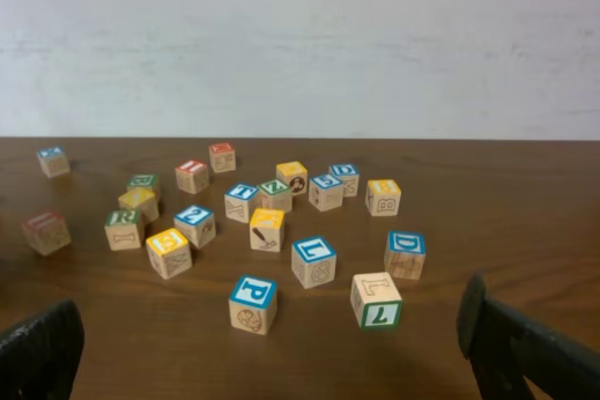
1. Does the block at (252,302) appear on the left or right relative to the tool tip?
left
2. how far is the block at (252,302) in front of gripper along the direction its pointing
151 mm
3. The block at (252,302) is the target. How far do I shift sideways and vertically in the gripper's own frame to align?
left 13 mm, then down 117 mm
